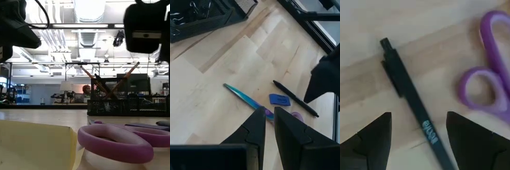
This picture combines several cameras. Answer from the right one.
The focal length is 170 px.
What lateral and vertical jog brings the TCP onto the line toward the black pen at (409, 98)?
left: 9mm and up: 8mm
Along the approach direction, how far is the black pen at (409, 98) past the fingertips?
22mm
